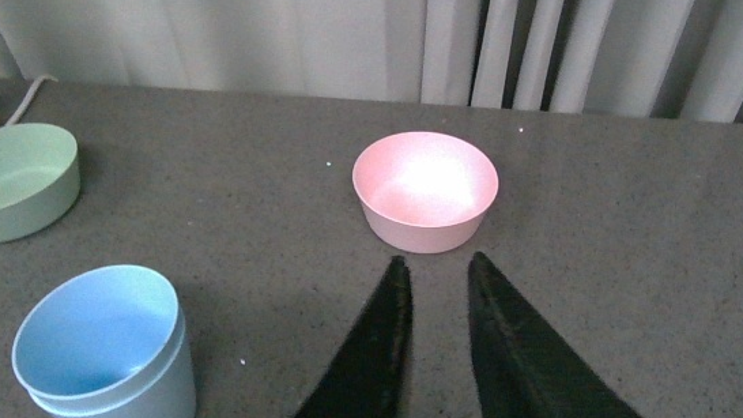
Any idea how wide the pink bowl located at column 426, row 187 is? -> 0.114 metres
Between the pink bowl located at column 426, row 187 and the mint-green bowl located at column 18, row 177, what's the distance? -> 0.378 metres
